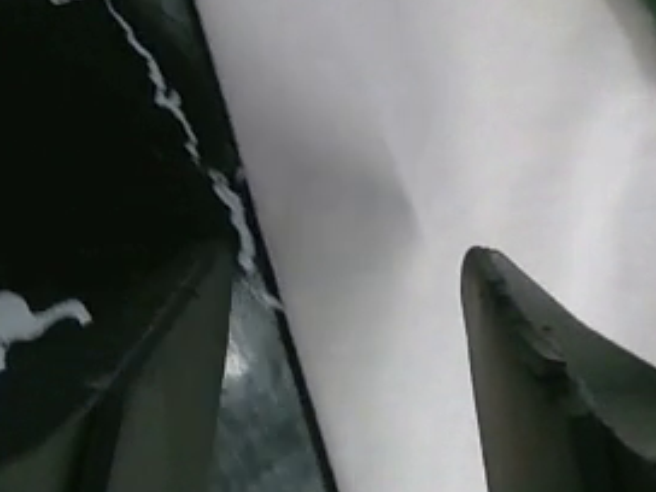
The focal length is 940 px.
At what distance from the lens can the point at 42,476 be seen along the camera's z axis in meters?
0.066

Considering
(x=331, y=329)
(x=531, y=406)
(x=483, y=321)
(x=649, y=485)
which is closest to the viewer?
(x=649, y=485)

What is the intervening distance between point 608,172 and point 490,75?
3.6 centimetres

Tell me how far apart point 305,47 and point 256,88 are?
0.033 feet

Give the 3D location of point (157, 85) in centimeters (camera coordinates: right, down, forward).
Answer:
(-2.6, -2.4, 14.1)

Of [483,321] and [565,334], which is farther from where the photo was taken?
[483,321]

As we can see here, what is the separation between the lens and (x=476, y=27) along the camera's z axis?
0.522 feet

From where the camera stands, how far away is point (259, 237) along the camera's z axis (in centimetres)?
15.8

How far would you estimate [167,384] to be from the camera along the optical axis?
10.4cm

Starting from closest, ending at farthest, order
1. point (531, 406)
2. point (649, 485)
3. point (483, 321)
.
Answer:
point (649, 485) → point (531, 406) → point (483, 321)

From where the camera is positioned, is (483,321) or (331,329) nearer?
(483,321)

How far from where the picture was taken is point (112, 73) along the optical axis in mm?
138

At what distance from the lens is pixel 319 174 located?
0.156m

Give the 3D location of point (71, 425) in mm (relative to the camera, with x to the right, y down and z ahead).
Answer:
(-21, 14, 79)

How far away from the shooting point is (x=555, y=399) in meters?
0.088

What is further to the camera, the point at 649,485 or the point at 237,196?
the point at 237,196

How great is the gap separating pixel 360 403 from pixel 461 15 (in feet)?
0.235

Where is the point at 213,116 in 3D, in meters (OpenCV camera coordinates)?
(-0.018, -0.020, 0.147)

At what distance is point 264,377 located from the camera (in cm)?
16.8

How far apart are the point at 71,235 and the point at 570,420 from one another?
8.7 cm

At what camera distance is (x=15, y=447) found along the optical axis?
0.233ft
